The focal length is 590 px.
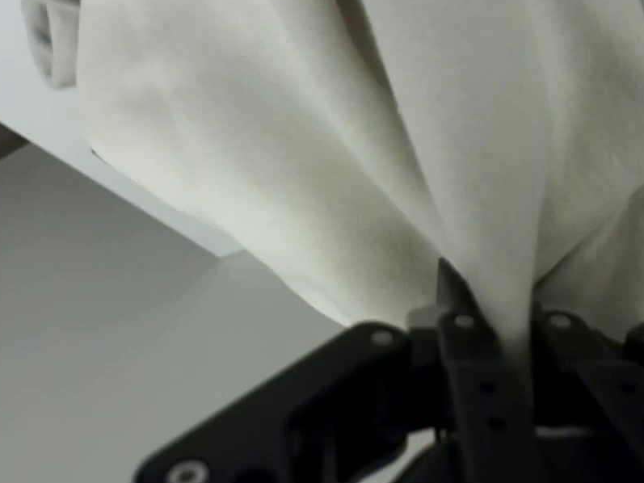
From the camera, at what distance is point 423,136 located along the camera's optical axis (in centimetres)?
14.9

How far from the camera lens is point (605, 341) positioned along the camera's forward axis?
12.4 centimetres

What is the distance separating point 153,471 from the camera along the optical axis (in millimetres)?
87

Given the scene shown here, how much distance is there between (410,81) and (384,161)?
0.024m

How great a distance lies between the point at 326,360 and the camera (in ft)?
0.369

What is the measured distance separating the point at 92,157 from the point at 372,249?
2.724 feet

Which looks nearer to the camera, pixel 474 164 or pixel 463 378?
pixel 463 378

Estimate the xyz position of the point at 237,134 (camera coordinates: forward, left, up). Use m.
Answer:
(0.186, 0.026, 0.033)

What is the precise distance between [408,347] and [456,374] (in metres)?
0.021

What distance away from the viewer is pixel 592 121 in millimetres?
151

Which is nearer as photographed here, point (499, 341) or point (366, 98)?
point (499, 341)

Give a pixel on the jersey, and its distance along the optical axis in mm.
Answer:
[469, 102], 145 mm

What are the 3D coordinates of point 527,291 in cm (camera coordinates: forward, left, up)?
(14.0, -5.0, -1.2)

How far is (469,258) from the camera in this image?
0.143 m

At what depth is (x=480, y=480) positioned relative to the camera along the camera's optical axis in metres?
0.074

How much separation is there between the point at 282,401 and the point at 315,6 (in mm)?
113

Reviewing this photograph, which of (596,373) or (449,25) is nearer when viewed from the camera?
(596,373)

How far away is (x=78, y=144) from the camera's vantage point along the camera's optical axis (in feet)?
2.911
